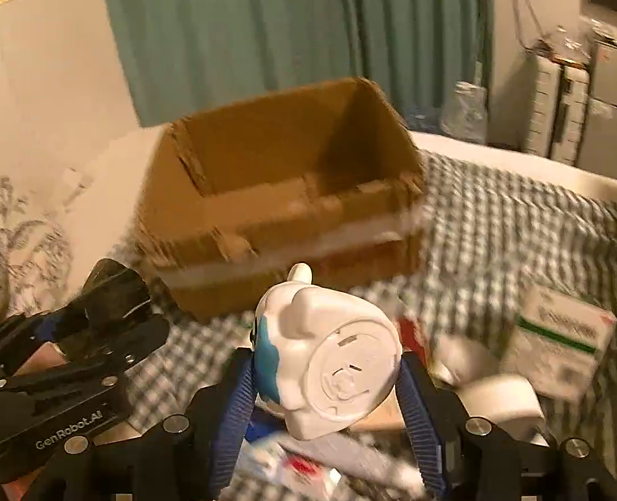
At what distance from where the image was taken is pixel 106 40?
0.73m

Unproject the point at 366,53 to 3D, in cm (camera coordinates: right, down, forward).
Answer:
(36.1, -129.7, 202.9)

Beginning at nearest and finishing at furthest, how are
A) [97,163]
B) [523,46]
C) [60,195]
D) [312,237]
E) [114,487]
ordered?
[114,487], [312,237], [60,195], [97,163], [523,46]

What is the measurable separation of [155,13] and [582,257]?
1287mm

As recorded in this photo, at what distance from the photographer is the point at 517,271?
1.176 feet

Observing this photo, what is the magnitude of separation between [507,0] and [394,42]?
31.12 inches

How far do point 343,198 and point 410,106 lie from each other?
2182mm

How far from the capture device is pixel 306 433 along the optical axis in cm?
10.8

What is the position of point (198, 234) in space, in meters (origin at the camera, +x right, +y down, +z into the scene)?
(-0.090, -0.013, 0.278)

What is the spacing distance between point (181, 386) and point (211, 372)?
0.120 ft

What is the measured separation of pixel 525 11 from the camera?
1314 mm

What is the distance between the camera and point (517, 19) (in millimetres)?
1370

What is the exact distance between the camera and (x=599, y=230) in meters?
0.35

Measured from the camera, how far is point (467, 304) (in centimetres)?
34.3

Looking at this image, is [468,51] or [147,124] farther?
[468,51]

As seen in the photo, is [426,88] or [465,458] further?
[426,88]

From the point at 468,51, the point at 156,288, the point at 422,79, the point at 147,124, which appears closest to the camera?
the point at 156,288

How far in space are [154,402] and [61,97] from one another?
0.82 metres

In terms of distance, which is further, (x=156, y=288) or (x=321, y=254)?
(x=156, y=288)

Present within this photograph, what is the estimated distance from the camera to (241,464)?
246 millimetres

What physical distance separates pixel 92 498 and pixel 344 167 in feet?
1.68

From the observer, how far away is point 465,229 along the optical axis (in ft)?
1.36

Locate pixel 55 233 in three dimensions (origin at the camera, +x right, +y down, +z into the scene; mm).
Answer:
(-479, -38, 538)
